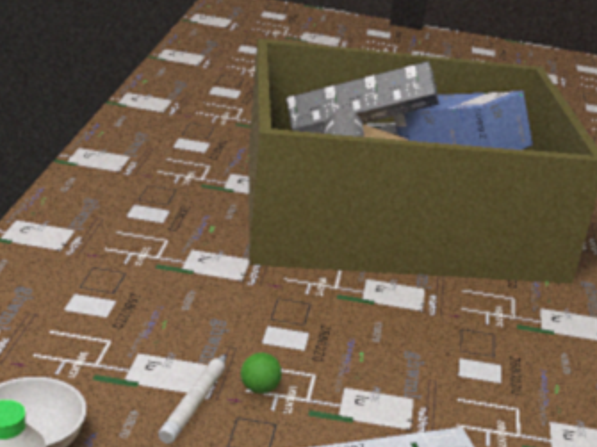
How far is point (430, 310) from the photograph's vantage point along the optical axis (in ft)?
3.698

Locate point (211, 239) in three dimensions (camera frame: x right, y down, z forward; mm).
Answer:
(-104, 20, 1218)

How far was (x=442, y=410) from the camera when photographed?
974 millimetres

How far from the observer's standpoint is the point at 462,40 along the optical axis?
6.524ft

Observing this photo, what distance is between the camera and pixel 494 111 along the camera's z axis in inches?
46.90

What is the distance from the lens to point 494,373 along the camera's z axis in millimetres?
1035

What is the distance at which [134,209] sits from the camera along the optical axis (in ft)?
4.147

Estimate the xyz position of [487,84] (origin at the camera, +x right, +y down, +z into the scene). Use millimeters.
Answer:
(265, -195, 1382)

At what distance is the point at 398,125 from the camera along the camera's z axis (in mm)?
1313

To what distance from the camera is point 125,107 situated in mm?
1527

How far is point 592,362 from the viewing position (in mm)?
1067

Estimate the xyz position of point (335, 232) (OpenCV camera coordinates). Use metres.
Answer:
(0.044, 0.010, 1.158)
